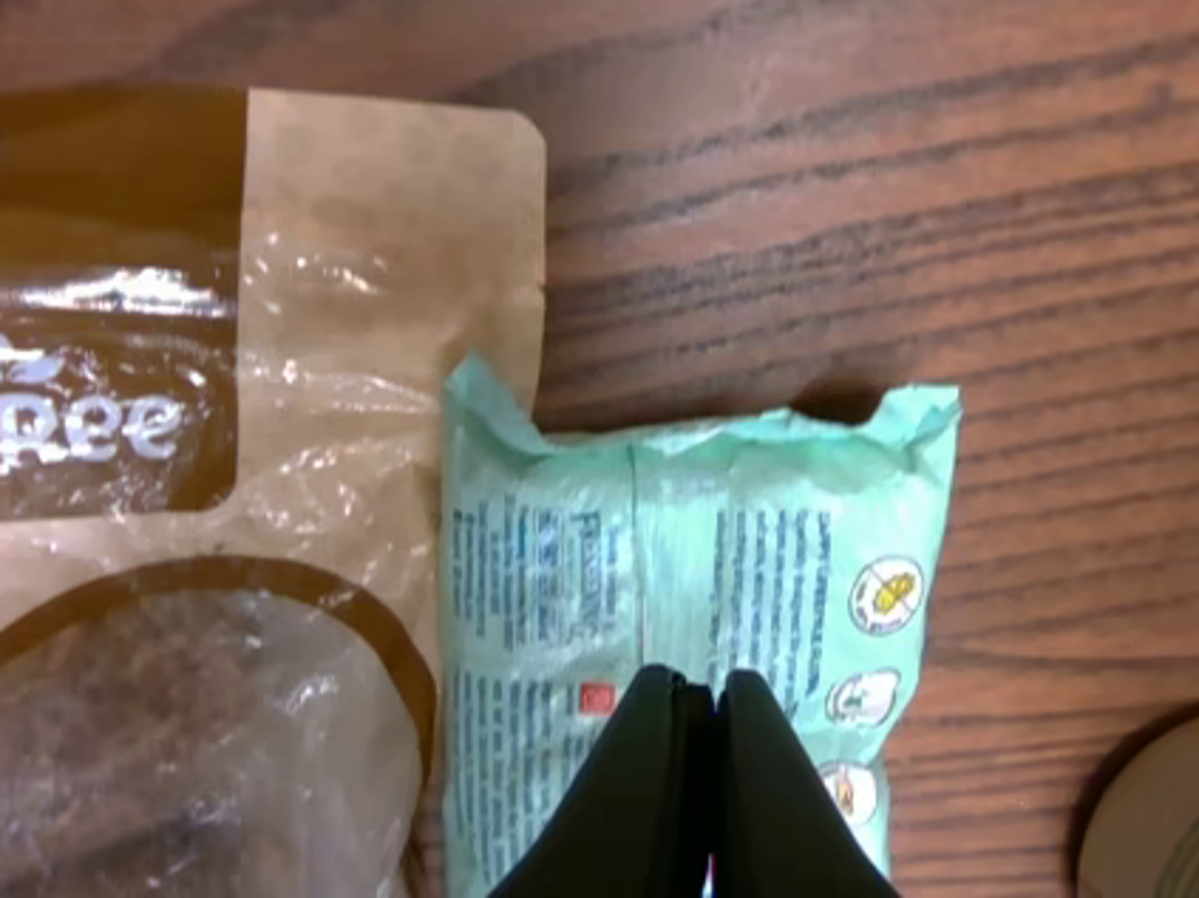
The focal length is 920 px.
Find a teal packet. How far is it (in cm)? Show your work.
Location: (710, 545)
Edge pixels: (447, 625), (923, 635)
Apparent span = √((923 - 447)² + (635 - 625)²) = 476 px
Actual span ≈ 7.1 cm
Distance = focal length · actual span / apparent span = 920 · 7.1 / 476 = 13.7 cm
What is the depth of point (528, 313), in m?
0.152
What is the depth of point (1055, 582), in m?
0.176
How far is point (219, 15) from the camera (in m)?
0.140
